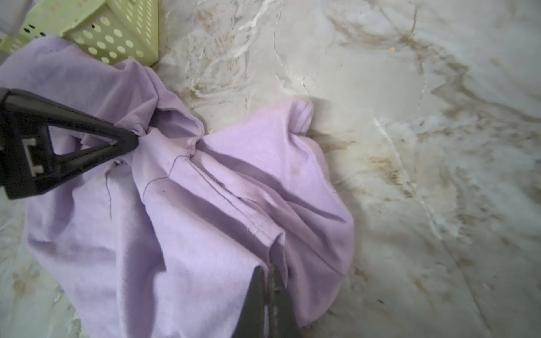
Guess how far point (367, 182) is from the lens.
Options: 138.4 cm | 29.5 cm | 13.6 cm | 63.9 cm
13.6 cm
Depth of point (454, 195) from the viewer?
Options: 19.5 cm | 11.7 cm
11.7 cm
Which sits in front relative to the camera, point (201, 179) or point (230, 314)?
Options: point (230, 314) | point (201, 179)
point (230, 314)
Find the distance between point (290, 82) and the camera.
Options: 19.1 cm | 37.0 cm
19.1 cm
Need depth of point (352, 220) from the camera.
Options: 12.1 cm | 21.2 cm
12.1 cm
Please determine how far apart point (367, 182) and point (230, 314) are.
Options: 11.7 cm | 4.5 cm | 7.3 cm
11.7 cm
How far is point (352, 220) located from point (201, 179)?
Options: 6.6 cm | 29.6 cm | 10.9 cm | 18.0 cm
10.9 cm
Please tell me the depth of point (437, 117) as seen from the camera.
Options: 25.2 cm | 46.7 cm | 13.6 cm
13.6 cm
